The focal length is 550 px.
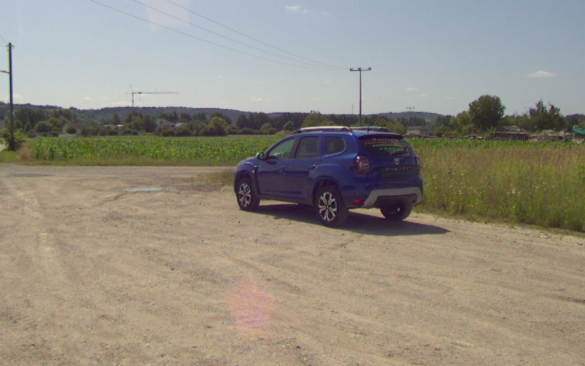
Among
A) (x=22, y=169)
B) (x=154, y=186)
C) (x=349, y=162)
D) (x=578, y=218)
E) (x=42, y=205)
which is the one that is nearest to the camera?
(x=349, y=162)

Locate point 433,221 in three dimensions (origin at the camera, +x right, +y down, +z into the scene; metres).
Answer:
(2.41, 0.63, 9.97)

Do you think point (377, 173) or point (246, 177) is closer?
point (377, 173)

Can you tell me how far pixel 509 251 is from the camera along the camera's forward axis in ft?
25.2

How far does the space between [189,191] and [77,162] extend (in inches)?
497

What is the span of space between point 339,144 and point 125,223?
379 cm

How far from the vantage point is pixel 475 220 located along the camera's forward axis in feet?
33.5

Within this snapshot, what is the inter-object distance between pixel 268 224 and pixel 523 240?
3.75 metres

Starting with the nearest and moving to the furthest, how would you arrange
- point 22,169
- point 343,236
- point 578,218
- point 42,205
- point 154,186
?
1. point 343,236
2. point 578,218
3. point 42,205
4. point 154,186
5. point 22,169

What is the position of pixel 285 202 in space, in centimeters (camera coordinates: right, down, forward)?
(-19, 42, 1248)

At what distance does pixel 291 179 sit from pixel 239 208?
4.96 feet

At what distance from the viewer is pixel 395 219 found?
10197mm

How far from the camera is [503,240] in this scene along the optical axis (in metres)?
8.35

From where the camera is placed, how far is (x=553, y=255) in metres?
7.44

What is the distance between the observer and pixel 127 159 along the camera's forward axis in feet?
80.6

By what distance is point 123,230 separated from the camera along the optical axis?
8.25 m

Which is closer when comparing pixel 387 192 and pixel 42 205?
pixel 387 192

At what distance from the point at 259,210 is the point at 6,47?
3788 cm

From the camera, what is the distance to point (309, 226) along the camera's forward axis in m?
9.20

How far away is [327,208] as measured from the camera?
368 inches

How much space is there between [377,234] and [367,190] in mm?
935

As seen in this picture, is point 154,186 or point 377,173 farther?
point 154,186

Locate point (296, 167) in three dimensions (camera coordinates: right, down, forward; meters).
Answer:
(0.05, -0.28, 10.18)
